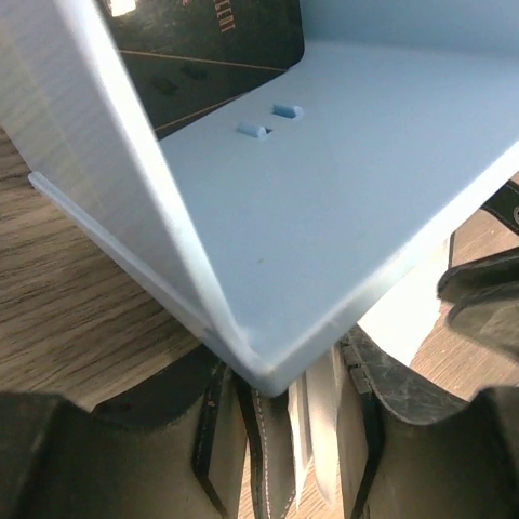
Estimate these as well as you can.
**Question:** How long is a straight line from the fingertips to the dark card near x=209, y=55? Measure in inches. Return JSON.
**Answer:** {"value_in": 3.3}

